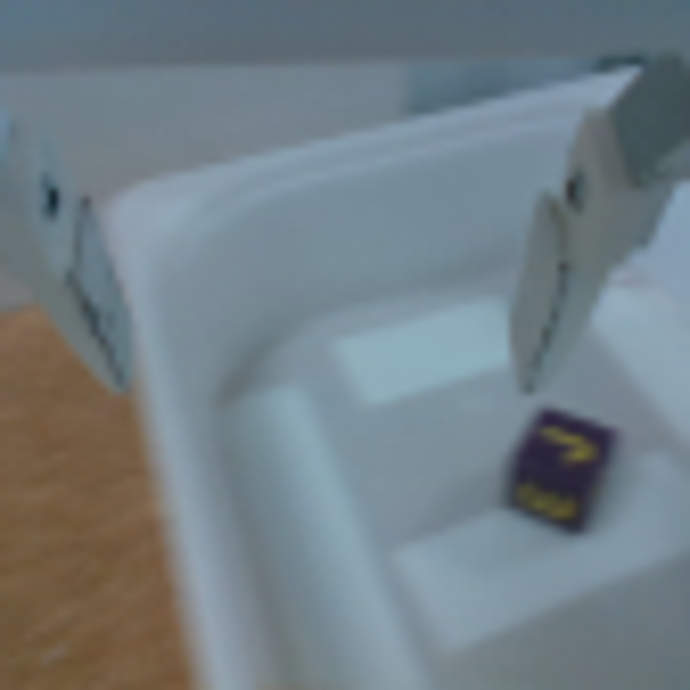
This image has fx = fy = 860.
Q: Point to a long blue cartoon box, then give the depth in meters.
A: Not visible.
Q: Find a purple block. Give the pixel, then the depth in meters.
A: (554, 464), 0.35 meters
